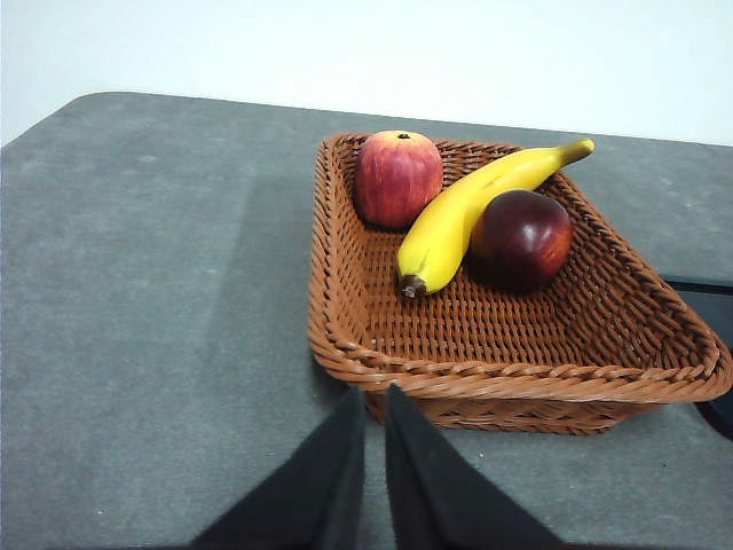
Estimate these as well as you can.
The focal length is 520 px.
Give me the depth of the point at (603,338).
30.2 centimetres
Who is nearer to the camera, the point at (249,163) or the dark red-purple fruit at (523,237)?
the dark red-purple fruit at (523,237)
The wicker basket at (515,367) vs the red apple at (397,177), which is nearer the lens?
the wicker basket
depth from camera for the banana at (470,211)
36.9 centimetres
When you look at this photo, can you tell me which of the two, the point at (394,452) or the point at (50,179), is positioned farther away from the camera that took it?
the point at (50,179)
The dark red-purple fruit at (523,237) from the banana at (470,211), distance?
5.3 centimetres
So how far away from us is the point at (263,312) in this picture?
33.0 centimetres
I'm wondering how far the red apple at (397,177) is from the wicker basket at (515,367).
20.1 centimetres
